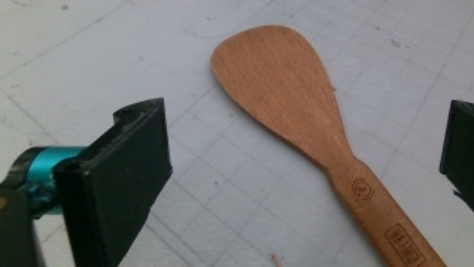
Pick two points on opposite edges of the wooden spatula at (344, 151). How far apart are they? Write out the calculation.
Physical size ≈ 18.0 cm
Edge pixels: (237, 35), (424, 237)
Size in the image = sqrt((424 - 237)^2 + (237 - 35)^2) = 275 px
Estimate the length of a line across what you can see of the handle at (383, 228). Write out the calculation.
Physical size ≈ 2.3 cm
Edge pixels: (370, 239), (403, 213)
Size in the image = sqrt((403 - 370)^2 + (239 - 213)^2) = 42 px
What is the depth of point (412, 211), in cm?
18.1
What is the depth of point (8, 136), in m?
0.203
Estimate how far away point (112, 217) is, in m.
0.067
